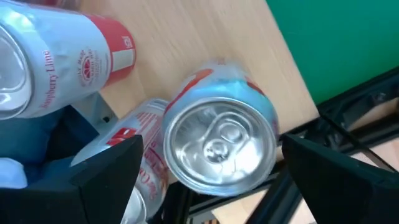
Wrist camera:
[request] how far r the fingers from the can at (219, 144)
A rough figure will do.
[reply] roughly 1 centimeter
